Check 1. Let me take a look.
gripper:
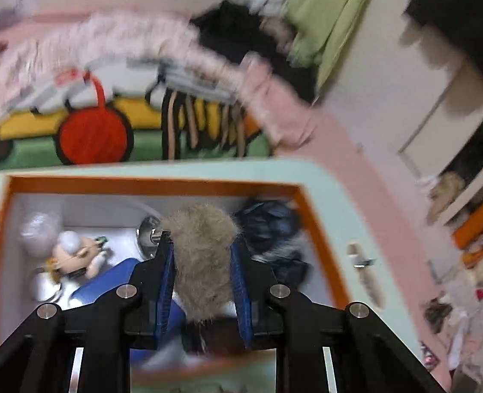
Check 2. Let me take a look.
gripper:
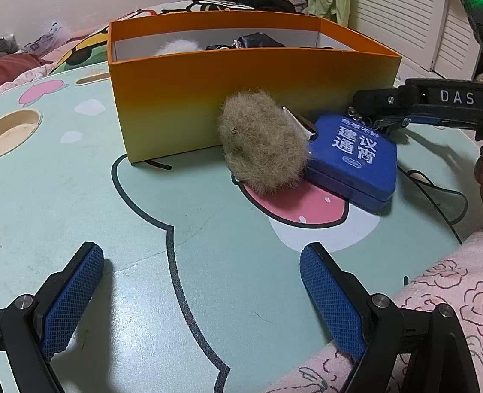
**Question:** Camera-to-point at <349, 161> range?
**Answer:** roughly 15.4 cm

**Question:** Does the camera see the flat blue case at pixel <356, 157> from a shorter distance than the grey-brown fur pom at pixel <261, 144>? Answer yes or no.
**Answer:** no

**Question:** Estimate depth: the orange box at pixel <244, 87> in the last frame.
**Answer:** roughly 15.6 cm

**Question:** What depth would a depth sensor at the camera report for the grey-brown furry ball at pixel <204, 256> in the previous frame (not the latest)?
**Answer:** roughly 11.9 cm

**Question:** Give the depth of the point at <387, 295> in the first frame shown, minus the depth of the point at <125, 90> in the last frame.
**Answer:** 18.4 cm

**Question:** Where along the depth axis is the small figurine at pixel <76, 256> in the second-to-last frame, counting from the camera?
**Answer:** roughly 17.1 cm

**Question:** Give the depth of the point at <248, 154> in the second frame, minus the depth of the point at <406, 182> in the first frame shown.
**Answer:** -83.3 cm

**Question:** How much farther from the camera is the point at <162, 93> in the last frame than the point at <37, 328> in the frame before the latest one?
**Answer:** 8.9 cm

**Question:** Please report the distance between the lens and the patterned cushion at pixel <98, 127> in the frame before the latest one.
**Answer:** roughly 25.1 cm

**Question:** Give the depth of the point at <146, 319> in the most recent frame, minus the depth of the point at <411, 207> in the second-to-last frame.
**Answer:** -85.7 cm

